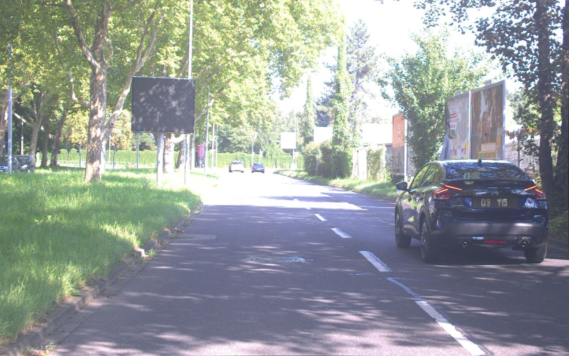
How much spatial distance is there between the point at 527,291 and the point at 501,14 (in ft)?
33.4

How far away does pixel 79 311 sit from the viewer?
9.64 metres

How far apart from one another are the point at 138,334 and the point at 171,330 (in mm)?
438

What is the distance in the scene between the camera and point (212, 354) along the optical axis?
7.85 metres

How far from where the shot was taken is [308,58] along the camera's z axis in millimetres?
58246

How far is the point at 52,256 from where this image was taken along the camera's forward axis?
11.9 meters

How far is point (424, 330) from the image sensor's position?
9.02 m

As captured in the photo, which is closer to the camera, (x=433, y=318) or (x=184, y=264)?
(x=433, y=318)

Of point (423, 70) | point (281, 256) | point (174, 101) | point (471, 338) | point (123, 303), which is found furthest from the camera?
point (174, 101)

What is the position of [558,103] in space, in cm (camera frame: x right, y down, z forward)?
(549, -139, 2020)

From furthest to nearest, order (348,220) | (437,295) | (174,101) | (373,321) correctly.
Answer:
(174,101) > (348,220) > (437,295) > (373,321)

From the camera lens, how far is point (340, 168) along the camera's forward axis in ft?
221

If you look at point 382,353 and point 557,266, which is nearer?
point 382,353

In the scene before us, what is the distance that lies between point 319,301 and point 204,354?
3.16m

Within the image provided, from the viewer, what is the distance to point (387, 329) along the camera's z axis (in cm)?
902

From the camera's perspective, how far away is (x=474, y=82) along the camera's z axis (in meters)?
34.6

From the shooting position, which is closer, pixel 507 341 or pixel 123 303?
pixel 507 341

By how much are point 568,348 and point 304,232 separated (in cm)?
1253

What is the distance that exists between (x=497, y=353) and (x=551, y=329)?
4.64 ft

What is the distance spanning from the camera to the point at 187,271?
13431 mm

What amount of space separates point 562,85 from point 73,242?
1067 cm

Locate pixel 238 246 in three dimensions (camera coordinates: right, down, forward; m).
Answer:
(-0.75, 1.22, 17.28)

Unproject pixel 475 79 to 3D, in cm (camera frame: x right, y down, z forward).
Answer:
(659, -322, 3463)
